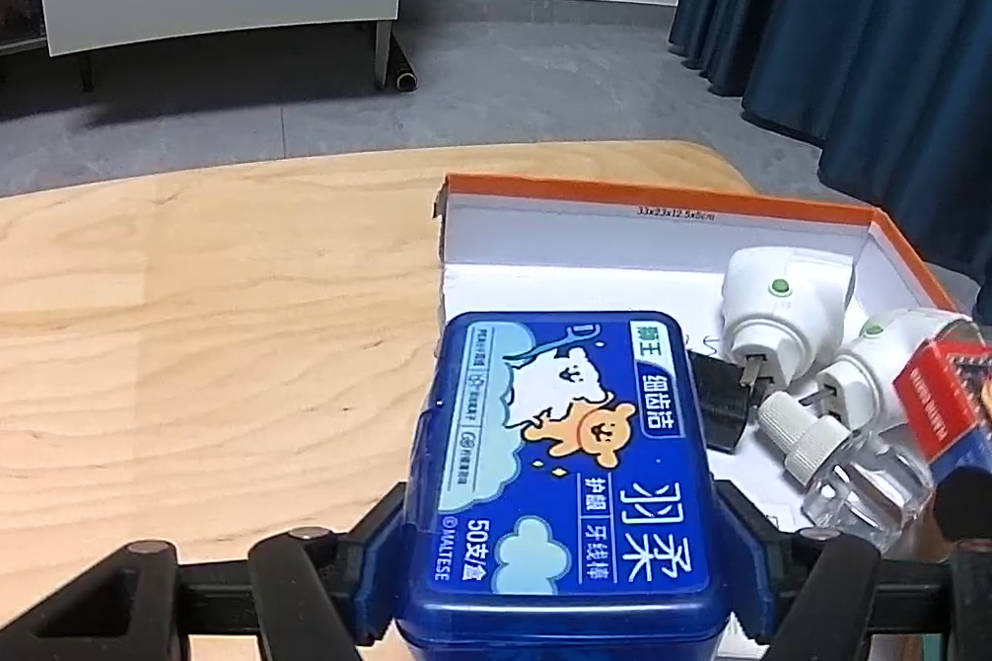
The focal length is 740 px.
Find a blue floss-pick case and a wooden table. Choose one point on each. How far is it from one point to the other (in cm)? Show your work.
Blue floss-pick case: pixel (564, 496), depth ≈ 13.6 cm
Wooden table: pixel (76, 368), depth ≈ 25.6 cm
Gap across the image ≈ 20.1 cm
Depth gap = 25.6 - 13.6 = 12.0 cm
Total distance = √(gap across the image² + depth gap²) = √(20.1² + 12.0²) = 23.4 cm
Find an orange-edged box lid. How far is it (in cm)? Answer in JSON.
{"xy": [658, 210], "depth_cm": 34.1}
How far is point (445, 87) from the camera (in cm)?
137.5
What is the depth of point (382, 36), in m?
1.265
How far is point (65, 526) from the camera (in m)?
0.205
